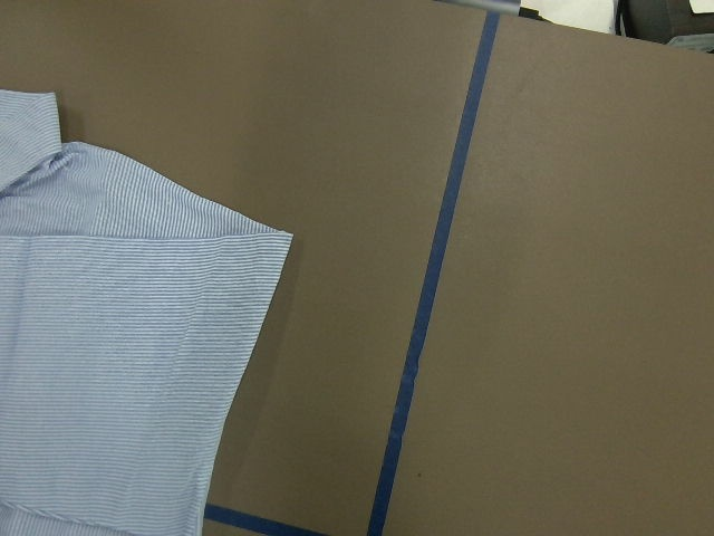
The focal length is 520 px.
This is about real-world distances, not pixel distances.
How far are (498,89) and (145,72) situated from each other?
0.888ft

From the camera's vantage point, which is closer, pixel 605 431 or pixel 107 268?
pixel 605 431

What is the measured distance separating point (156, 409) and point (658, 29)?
1.667 ft

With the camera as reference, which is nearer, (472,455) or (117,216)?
(472,455)

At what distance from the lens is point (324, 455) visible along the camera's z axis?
0.35 meters

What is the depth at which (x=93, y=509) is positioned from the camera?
34.6 centimetres

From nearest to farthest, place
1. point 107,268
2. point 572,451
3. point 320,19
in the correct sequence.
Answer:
point 572,451 → point 107,268 → point 320,19

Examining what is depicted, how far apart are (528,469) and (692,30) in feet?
1.24

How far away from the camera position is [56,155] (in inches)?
15.18

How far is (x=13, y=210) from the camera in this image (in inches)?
15.19

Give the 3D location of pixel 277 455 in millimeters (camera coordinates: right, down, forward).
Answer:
(-55, 129, 352)

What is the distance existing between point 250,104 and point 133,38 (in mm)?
110

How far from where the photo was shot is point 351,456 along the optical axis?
351 millimetres

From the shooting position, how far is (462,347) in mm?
360

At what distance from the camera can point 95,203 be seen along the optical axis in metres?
0.38

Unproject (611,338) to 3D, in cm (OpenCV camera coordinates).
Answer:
(17.6, 5.0, 35.7)

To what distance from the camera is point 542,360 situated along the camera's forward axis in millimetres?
357

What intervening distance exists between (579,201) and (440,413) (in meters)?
0.18

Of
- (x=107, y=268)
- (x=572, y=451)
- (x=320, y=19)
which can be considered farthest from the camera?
(x=320, y=19)

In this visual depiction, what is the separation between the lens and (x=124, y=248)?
378 mm

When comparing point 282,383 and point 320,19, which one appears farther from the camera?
point 320,19

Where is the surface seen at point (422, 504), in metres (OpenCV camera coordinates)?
(0.043, 0.159, 0.345)

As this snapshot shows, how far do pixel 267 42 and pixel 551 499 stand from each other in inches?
15.28
